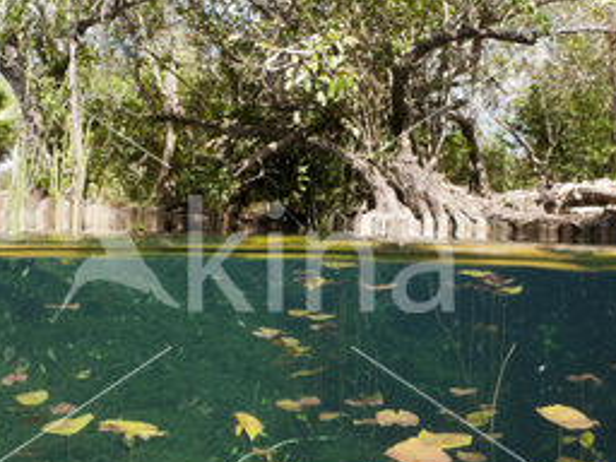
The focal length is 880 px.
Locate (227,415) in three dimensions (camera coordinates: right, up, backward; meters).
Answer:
(-1.13, -2.57, -12.10)

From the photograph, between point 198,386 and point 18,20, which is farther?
point 198,386

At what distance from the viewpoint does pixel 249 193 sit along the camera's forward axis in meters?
13.7

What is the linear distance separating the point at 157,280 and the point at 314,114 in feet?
11.4

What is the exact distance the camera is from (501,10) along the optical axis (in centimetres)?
1141

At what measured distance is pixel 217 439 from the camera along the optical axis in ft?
34.9

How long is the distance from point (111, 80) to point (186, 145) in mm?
1461

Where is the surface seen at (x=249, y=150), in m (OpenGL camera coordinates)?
(-0.90, 1.20, -13.19)

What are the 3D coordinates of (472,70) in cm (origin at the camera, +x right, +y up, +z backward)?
(230, 224, -1254)

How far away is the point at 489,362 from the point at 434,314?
3.04 meters

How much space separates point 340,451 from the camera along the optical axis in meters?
11.1

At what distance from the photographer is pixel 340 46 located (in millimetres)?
10149

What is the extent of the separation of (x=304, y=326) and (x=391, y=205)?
8.28 ft

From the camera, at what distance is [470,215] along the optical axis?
36.3 ft

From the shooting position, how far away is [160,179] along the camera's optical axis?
1278cm

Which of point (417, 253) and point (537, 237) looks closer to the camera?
point (417, 253)

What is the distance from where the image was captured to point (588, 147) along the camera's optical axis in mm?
17638

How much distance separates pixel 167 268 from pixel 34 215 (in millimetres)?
1579

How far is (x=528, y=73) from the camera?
17620 mm

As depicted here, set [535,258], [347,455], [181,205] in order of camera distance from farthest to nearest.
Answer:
1. [181,205]
2. [347,455]
3. [535,258]

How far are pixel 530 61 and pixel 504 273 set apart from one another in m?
8.13

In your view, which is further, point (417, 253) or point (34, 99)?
point (34, 99)

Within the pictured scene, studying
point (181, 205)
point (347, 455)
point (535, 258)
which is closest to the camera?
point (535, 258)
